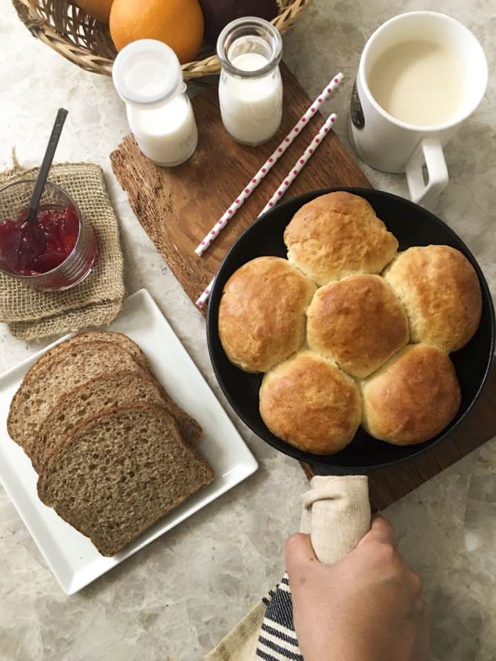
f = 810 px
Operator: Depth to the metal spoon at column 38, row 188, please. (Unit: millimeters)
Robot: 628 millimeters
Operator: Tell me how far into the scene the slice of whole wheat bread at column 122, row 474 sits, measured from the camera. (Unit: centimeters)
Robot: 64.7 centimeters
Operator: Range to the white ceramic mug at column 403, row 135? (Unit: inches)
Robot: 23.1 inches
